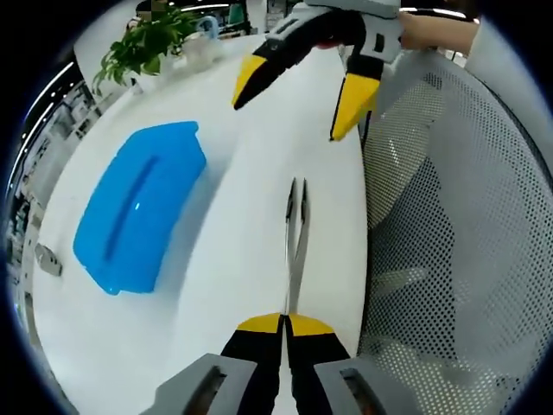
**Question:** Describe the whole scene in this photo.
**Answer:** A gripper with yellow-tipped fingers is holding metal tweezers over a white table, while another yellow-tipped gripper reaches in from the top. A blue plastic object lies on the table, with a green plant toward the back. A grey mesh surface fills the right side.

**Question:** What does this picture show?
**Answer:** It shows a wide-angle view of two grippers at a white table, with a blue plastic item, metal tweezers and a leafy green plant.

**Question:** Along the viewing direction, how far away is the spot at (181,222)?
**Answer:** The spot at (181,222) has a depth from the camera of 15.5cm.

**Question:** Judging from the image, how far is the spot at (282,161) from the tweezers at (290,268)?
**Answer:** From the spot at (282,161) to the tweezers at (290,268) it is 10.8cm.

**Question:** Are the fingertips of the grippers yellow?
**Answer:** Yes, they are yellow.

